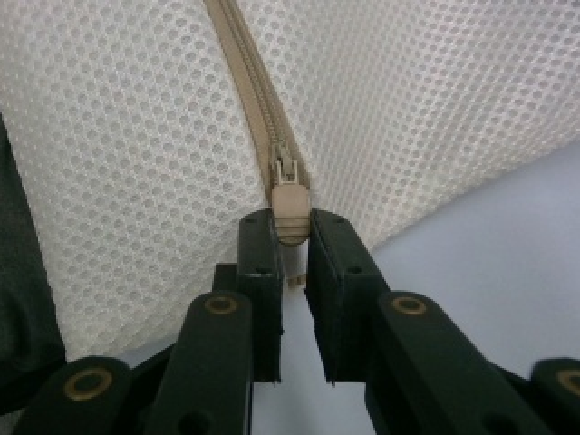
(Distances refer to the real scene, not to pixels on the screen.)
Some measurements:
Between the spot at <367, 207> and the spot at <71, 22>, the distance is 10cm.
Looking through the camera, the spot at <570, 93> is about 13cm away.
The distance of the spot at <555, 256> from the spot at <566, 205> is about 2cm.
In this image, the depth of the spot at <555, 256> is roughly 15cm.
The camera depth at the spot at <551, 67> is 13cm.
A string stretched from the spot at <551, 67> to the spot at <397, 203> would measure 6cm.
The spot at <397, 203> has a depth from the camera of 14cm.
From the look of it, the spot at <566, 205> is 16cm from the camera.
